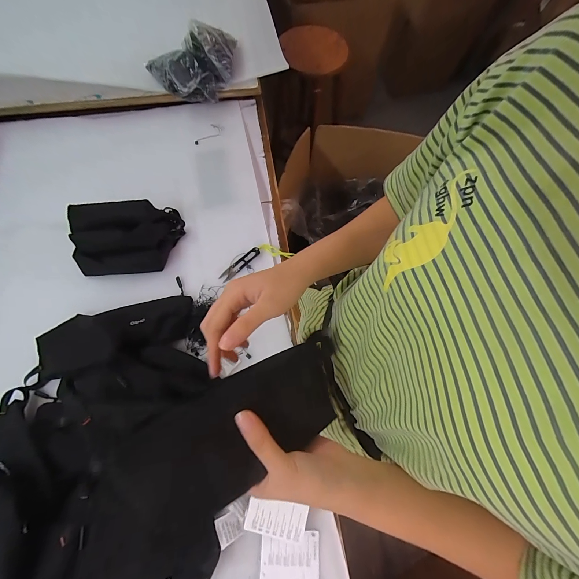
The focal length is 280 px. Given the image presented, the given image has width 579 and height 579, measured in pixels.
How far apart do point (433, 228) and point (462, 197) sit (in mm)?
27

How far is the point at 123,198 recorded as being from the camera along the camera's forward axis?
0.665 m

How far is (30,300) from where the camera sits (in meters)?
0.561

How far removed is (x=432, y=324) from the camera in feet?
0.691

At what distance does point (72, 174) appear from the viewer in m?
0.665

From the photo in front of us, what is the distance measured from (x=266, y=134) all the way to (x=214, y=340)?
0.630m

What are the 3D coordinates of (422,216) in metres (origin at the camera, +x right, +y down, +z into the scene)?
(0.107, -0.059, 0.229)

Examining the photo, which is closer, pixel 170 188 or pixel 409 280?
pixel 409 280

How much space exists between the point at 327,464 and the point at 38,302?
630 mm

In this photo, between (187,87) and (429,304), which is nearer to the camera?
(429,304)

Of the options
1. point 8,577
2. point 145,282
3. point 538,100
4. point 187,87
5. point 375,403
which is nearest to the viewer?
point 538,100

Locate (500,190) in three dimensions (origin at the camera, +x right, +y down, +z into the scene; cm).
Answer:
(13.6, -6.4, 18.3)

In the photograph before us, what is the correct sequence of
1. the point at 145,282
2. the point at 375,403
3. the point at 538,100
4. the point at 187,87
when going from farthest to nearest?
the point at 187,87 > the point at 145,282 > the point at 375,403 > the point at 538,100

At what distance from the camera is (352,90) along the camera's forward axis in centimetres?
146.6

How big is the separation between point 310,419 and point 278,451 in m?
0.255

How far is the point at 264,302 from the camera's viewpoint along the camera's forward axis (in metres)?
0.268

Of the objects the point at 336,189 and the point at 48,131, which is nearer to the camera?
the point at 48,131

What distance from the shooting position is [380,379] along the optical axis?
0.274m

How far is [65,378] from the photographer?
48.7 centimetres

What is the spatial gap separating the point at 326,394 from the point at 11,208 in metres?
0.799

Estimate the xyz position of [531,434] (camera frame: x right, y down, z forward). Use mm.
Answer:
(132, 79, 155)

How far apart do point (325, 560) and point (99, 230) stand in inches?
27.34

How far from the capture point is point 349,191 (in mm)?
1220
